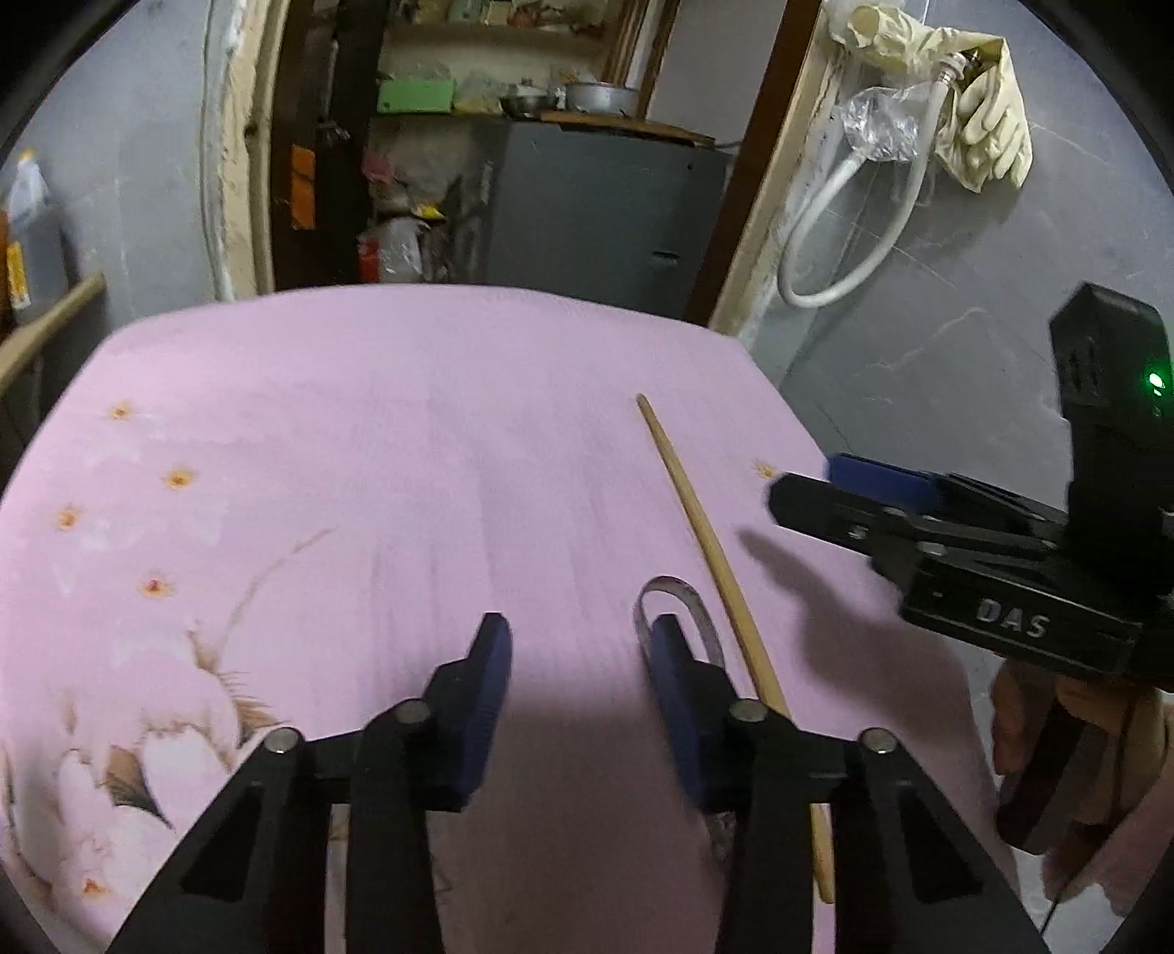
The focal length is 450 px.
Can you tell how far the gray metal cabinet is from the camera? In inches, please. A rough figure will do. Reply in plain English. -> It's about 31 inches away.
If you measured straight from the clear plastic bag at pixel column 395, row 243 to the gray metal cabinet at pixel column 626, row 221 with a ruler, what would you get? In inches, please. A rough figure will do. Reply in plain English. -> Best guess: 30 inches.
